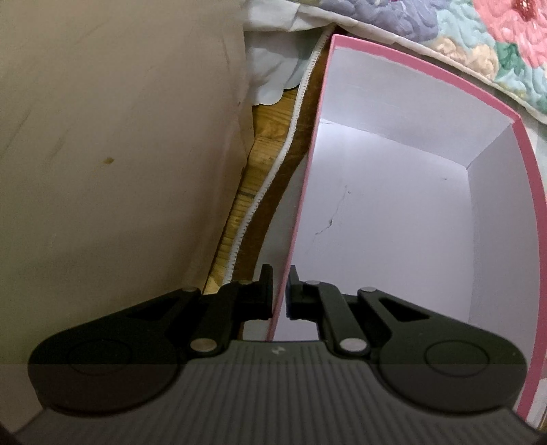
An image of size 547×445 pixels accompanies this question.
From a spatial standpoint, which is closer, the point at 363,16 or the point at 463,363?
the point at 463,363

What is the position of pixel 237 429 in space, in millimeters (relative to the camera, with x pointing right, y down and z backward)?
(-7, 39, -34)

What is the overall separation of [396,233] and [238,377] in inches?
7.64

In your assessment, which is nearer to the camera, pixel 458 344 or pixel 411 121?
pixel 458 344

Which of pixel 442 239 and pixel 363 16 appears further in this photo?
pixel 442 239

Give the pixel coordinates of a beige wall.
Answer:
[119,154]

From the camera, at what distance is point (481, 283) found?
0.189 meters

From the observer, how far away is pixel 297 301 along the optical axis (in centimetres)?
9.6

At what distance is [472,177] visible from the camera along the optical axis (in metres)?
0.229

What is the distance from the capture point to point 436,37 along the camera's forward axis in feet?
0.514

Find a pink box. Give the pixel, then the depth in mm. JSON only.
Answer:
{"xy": [393, 191], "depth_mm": 218}

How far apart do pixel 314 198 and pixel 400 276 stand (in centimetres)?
10.0

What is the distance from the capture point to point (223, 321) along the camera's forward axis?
0.071 meters

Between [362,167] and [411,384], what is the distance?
208 mm

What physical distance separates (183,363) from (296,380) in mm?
28

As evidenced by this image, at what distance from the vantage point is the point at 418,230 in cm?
20.8

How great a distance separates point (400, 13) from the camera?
0.140m

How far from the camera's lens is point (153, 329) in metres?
0.063

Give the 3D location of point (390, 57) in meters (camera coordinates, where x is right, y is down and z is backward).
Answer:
(0.092, -0.125, -0.161)
